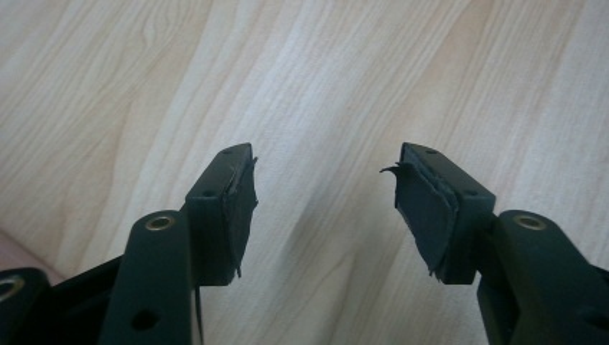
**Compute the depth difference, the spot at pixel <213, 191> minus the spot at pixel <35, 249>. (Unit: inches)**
-2.6

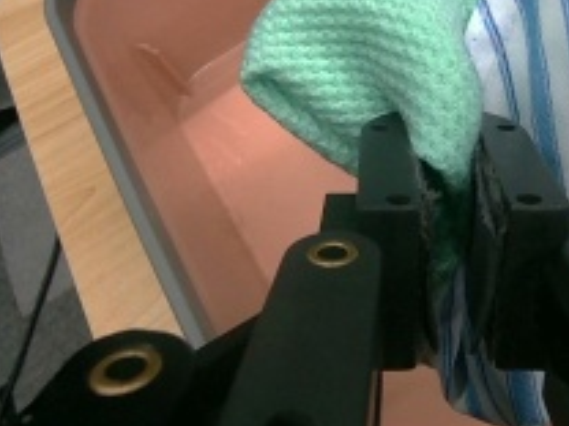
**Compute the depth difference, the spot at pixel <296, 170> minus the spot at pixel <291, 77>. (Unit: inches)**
6.6

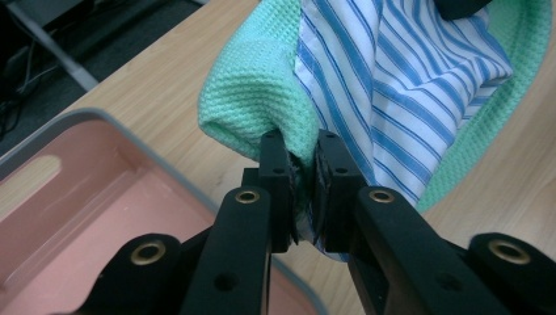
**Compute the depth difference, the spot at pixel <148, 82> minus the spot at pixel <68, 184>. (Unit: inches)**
4.5

